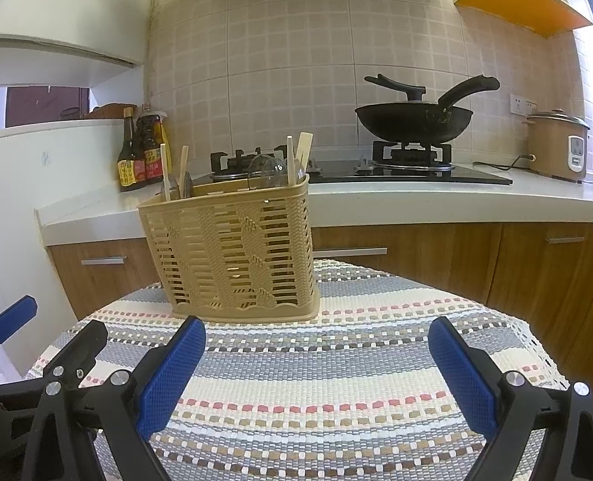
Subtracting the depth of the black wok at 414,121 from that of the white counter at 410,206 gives -5.8 in.
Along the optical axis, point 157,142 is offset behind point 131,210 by 16.5 in.
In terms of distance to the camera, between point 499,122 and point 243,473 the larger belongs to point 499,122.
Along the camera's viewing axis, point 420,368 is 7.9 in out.
